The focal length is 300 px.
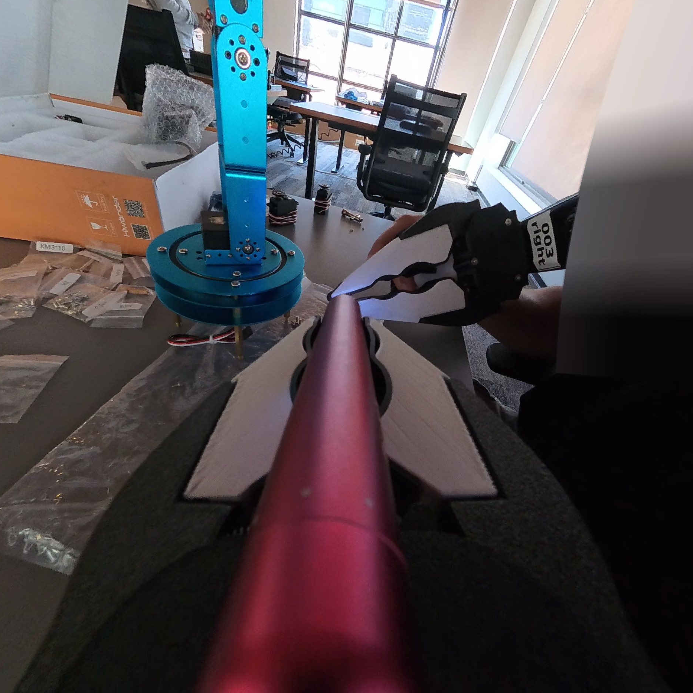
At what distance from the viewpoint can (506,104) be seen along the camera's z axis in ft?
13.98

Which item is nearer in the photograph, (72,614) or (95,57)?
(72,614)

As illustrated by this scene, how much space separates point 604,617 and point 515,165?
4.79 metres

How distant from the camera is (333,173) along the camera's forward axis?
12.581ft

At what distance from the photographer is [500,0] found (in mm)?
4192

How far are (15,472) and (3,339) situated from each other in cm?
12.6

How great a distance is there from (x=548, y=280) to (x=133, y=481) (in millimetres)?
2776

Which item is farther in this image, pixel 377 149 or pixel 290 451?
pixel 377 149

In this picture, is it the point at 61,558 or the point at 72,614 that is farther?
the point at 61,558

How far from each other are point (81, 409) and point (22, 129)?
504 millimetres

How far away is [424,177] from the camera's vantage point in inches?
80.09

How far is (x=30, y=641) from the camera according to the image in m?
0.13

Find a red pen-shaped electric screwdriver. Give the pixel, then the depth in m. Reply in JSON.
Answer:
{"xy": [329, 454], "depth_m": 0.056}

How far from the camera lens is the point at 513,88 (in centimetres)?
412.8

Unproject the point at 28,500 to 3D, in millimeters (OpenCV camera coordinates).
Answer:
(-172, 84, 162)

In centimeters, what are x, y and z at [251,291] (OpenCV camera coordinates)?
(-6.9, -4.0, 21.8)

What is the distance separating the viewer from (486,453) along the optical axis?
0.234 ft

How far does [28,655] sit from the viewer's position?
0.12 meters
